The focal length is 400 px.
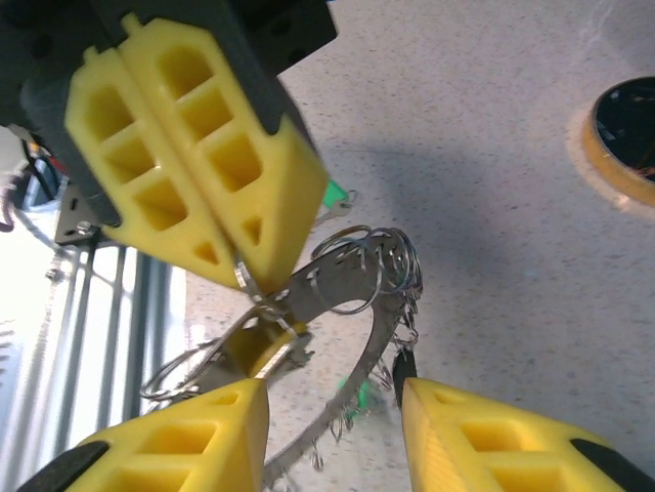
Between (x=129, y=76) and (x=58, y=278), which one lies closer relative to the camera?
(x=129, y=76)

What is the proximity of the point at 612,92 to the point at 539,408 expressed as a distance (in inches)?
12.25

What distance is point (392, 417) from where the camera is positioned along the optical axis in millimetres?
274

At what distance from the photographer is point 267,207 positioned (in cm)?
8.9

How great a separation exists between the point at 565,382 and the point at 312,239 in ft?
0.722

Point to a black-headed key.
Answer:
(402, 366)

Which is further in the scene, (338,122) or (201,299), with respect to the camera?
(338,122)

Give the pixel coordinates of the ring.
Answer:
(380,269)

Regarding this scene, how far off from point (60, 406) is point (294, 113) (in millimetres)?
320

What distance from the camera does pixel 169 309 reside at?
33.6cm

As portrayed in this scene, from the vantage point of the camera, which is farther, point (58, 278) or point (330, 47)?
point (330, 47)

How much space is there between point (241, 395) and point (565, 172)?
1.256 ft

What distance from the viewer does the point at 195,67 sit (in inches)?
3.52

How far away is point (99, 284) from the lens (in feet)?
1.154

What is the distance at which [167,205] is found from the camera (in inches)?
3.81

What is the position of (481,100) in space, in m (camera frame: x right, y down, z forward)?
(0.163, -0.159, 0.425)

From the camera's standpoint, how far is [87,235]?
0.369m

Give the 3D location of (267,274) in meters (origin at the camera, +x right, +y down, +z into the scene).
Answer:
(-0.014, 0.006, 0.093)

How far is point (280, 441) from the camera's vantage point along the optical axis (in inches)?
10.73
